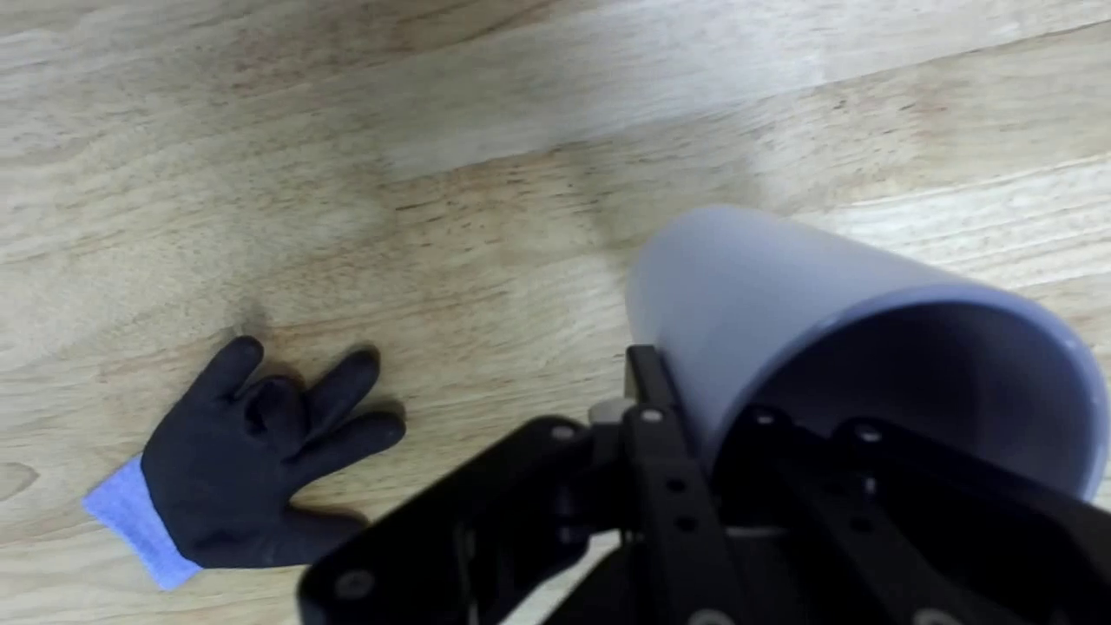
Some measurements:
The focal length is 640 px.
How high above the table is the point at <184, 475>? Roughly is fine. 18 mm
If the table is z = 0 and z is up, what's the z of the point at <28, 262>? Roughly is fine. 0 mm
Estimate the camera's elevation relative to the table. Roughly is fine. 292 mm
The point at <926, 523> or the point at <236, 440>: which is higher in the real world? the point at <926, 523>
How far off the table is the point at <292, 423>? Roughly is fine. 21 mm
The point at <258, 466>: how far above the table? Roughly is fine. 18 mm
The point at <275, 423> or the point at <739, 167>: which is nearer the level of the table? the point at <739, 167>
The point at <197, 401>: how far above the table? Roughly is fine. 20 mm
